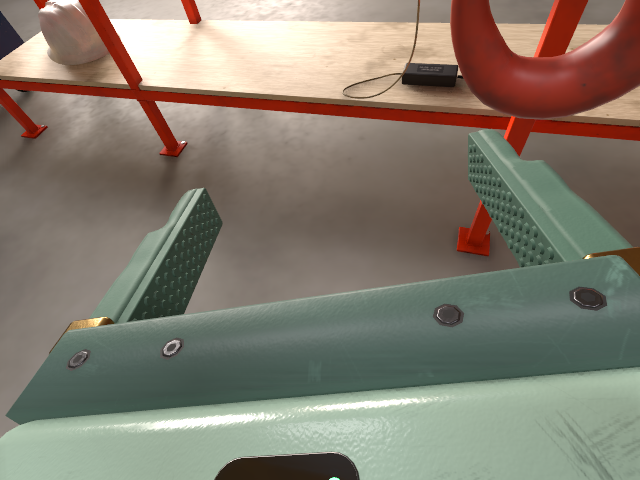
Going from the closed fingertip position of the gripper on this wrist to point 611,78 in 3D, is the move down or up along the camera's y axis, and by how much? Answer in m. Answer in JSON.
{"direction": "up", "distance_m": 0.059}

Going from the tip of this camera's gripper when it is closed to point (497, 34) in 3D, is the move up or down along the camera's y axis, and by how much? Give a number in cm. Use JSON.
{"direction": "up", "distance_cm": 8.8}

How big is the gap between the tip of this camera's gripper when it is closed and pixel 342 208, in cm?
84.3

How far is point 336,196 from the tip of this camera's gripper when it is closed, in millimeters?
874

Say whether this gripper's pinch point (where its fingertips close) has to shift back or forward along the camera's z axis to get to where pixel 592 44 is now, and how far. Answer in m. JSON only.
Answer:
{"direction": "forward", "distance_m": 0.037}

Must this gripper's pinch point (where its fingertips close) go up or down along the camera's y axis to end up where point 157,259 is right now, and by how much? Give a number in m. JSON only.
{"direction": "down", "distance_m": 0.031}

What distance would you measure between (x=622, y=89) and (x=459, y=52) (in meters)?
0.086

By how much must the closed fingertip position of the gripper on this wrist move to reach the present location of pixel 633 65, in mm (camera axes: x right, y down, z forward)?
(150, -62, 26)

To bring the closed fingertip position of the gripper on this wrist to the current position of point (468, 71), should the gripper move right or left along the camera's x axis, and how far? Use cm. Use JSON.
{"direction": "right", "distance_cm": 8.1}

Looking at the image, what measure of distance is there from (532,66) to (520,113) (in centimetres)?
2.6

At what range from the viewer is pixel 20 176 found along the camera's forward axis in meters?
1.247

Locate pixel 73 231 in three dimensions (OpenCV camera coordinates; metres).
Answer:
(-0.735, -0.025, 1.061)

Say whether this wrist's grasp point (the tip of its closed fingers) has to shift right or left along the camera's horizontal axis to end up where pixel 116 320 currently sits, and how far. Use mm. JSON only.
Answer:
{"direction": "left", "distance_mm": 61}

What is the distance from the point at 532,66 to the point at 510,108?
24mm

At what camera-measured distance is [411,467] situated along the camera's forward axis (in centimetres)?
4.2

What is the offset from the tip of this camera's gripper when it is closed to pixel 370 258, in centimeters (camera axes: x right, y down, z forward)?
(12.0, 7.0, 73.4)

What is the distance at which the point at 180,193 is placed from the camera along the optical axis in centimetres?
110.2

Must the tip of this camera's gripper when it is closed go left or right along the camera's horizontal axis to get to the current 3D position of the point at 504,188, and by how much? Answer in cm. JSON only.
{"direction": "right", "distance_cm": 5.0}

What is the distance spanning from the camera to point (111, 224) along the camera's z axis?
1059 mm

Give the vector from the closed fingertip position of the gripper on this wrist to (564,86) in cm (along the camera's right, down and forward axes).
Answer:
(12.9, -6.0, 4.5)
